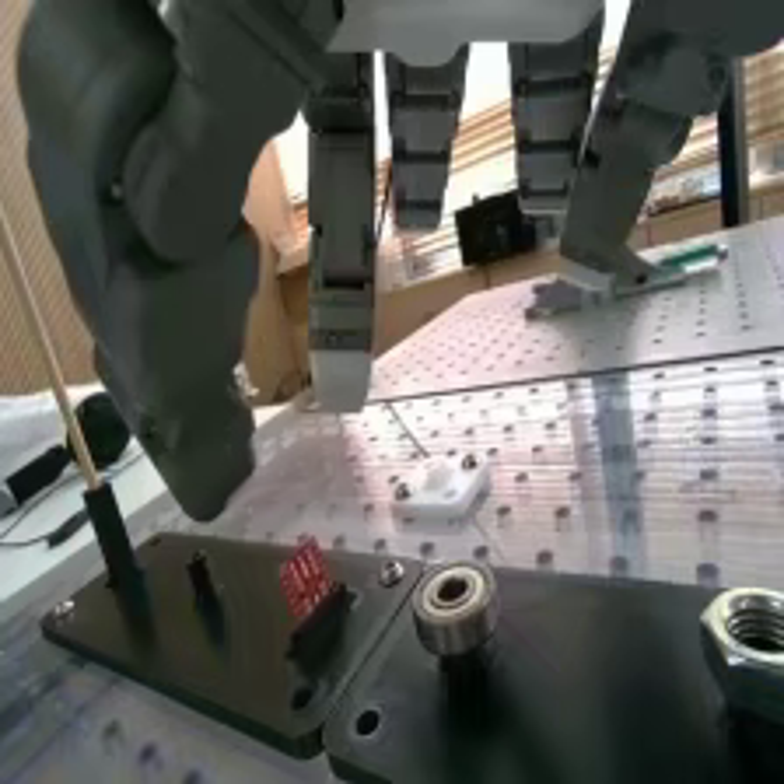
the round metal bearing at (456, 607) grip opening ... 2 cm
distance camera to the round metal bearing at (456, 607) ... 13 cm
